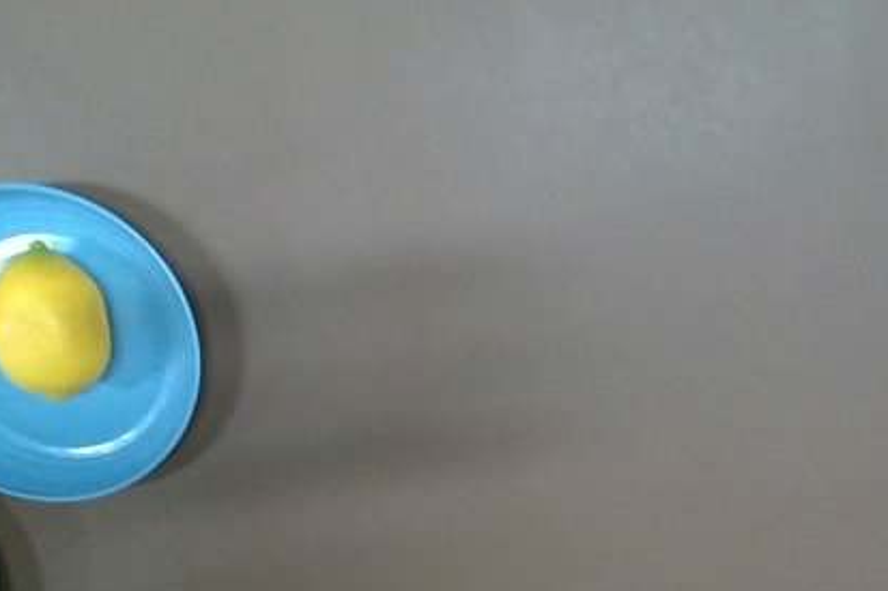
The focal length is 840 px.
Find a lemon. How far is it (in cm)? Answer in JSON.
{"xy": [46, 308], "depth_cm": 46.2}
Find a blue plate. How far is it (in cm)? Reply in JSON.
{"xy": [80, 448], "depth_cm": 53.4}
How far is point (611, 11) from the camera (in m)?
0.484
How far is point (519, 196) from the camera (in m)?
0.509
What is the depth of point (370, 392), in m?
0.538
